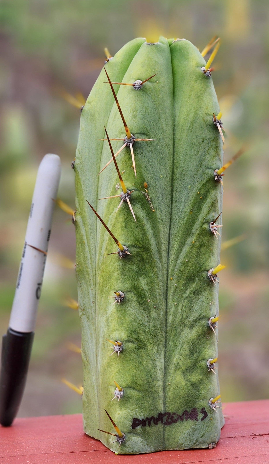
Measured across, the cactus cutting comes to 63 mm.
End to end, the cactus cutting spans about 185 mm.
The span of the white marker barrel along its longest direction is 93 mm.
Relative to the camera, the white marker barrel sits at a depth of 362 mm.
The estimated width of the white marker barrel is 12 mm.
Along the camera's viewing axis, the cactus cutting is 313 mm out.
